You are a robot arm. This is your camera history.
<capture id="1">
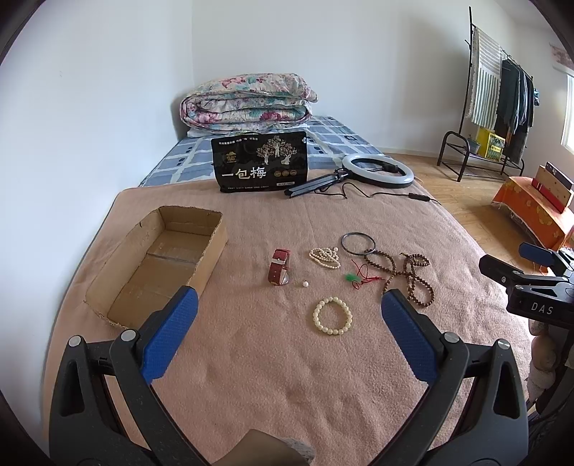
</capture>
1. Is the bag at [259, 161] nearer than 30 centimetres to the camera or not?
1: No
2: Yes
1
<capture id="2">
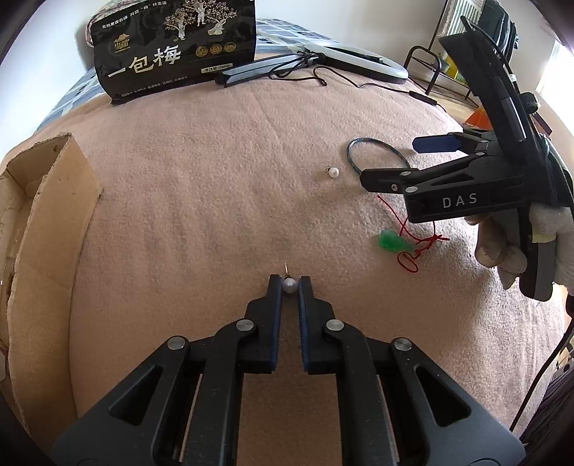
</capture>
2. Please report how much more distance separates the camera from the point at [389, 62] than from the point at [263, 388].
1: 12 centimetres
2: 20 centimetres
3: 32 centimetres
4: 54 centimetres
3
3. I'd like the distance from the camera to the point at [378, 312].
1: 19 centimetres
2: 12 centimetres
2
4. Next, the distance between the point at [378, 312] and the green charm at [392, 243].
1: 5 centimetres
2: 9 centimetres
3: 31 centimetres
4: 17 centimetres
1
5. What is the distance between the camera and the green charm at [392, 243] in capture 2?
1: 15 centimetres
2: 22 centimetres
1
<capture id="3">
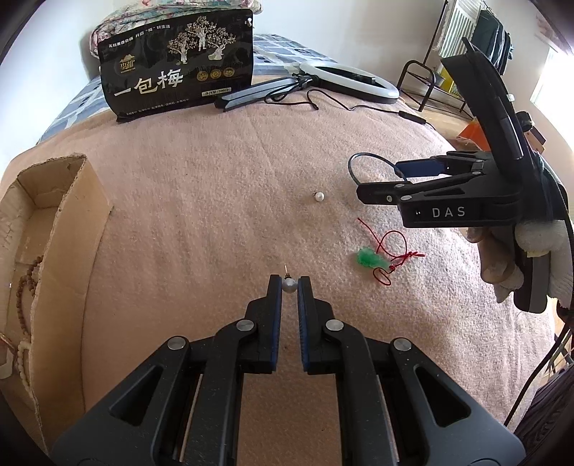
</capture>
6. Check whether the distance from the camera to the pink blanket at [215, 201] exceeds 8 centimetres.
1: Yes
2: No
1
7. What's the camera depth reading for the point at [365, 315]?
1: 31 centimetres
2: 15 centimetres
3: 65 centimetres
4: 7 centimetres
2
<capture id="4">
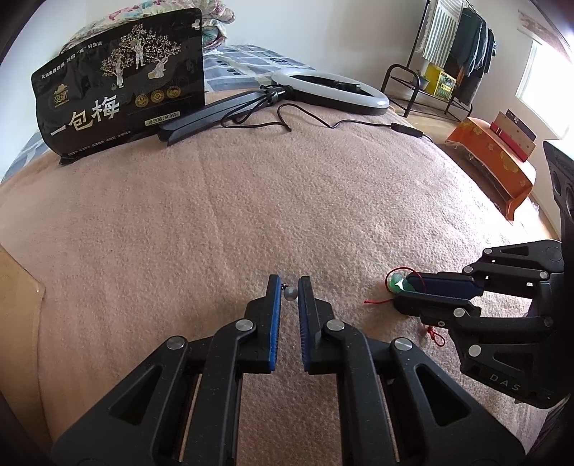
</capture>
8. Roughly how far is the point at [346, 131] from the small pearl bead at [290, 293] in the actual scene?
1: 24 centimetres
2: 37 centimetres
1
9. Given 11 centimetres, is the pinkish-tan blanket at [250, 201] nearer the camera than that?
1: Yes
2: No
2
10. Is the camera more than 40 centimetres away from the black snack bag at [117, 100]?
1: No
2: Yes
1
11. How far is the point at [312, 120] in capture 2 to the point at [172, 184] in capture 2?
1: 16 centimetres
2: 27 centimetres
1
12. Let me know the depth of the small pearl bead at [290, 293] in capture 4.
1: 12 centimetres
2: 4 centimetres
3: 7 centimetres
1
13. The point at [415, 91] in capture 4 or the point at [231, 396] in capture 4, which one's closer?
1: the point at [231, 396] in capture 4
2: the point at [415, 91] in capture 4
1
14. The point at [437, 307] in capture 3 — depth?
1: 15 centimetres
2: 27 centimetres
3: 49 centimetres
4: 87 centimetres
1
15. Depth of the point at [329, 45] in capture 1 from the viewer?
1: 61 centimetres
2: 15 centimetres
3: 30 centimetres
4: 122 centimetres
4
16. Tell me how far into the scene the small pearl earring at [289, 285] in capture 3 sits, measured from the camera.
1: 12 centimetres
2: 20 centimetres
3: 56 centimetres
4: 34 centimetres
1
